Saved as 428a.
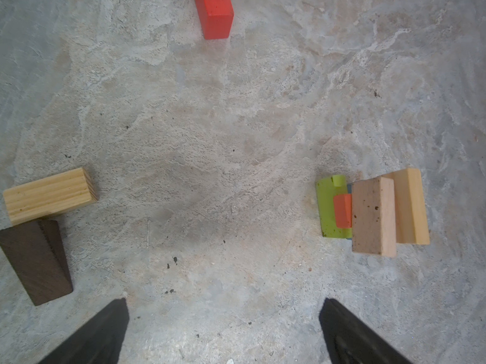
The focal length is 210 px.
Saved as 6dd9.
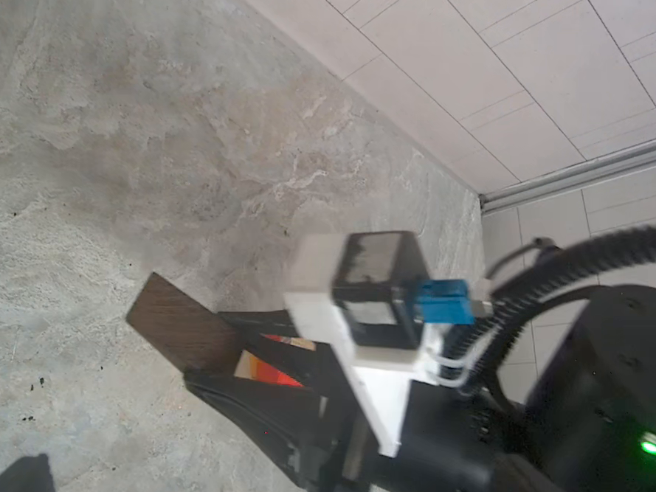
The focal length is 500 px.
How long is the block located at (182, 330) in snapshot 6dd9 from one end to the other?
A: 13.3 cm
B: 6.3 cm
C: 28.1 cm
B: 6.3 cm
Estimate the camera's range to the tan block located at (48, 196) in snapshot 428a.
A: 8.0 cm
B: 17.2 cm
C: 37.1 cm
B: 17.2 cm
